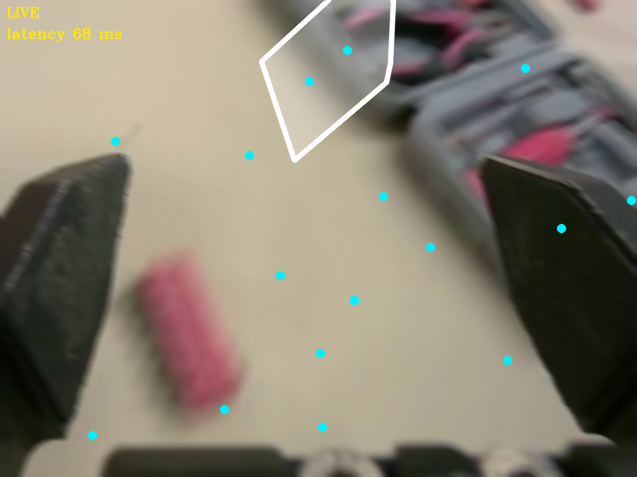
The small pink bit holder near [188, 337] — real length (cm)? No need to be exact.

Roughly 6 cm

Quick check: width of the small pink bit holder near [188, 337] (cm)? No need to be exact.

Roughly 2 cm

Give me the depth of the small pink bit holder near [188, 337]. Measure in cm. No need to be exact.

Roughly 17 cm

